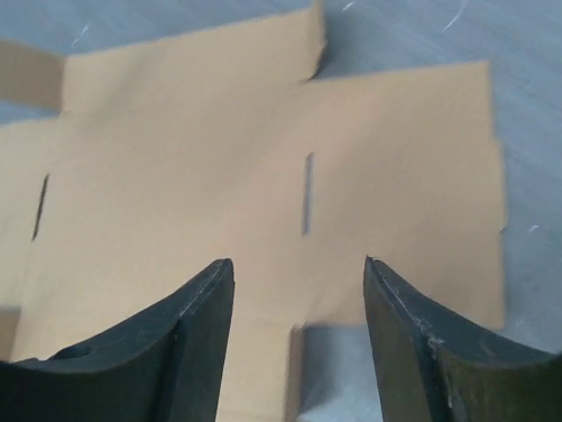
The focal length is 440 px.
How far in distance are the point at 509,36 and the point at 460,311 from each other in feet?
0.620

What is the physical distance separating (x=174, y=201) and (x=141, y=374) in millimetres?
298

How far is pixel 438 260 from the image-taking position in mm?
273

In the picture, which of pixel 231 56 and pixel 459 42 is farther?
pixel 231 56

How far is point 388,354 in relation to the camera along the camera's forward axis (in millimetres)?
102

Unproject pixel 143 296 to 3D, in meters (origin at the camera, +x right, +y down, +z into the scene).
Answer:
(-0.106, 0.066, 0.345)

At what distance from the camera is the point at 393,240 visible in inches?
11.26

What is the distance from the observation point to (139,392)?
66 mm

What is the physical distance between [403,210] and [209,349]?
207 mm

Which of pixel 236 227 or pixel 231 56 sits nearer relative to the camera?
pixel 236 227

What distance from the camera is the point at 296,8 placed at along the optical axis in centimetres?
36.2

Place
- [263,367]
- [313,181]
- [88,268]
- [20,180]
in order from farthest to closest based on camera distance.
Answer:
[20,180] > [88,268] > [313,181] > [263,367]

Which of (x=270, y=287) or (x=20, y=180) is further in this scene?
(x=20, y=180)

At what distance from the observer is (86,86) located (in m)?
0.428

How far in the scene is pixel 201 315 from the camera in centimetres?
10.2

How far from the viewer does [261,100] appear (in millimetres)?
351

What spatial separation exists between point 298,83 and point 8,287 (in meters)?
0.310

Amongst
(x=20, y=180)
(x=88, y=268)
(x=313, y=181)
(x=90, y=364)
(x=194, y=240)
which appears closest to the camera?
(x=90, y=364)

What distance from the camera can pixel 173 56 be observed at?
1.303 ft

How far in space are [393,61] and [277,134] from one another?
3.96 inches

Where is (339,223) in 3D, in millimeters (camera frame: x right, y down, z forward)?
(40, 9, 302)

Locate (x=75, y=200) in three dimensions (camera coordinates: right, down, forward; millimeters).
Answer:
(-181, -9, 396)

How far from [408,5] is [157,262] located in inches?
10.80
